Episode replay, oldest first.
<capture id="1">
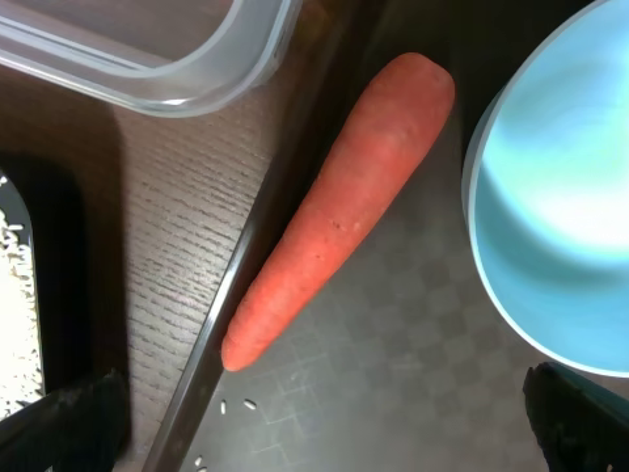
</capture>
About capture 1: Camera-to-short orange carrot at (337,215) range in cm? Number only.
14.6

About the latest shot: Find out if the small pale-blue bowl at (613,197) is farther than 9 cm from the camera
yes

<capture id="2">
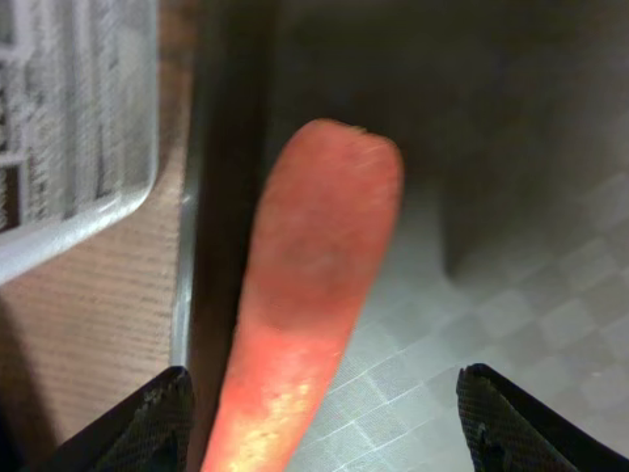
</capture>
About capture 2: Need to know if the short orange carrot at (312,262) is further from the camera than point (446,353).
no

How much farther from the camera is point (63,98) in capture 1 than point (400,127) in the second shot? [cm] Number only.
5.9

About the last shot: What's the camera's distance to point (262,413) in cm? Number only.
10.2

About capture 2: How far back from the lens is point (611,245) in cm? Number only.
11.0

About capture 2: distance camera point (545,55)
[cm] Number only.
10.0

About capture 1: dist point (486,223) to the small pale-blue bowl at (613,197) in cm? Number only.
5.3

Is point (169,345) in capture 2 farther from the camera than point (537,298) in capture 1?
no

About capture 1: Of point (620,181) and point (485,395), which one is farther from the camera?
point (485,395)

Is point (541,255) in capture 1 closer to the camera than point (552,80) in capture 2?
no

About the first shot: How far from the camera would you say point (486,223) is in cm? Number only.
16.5

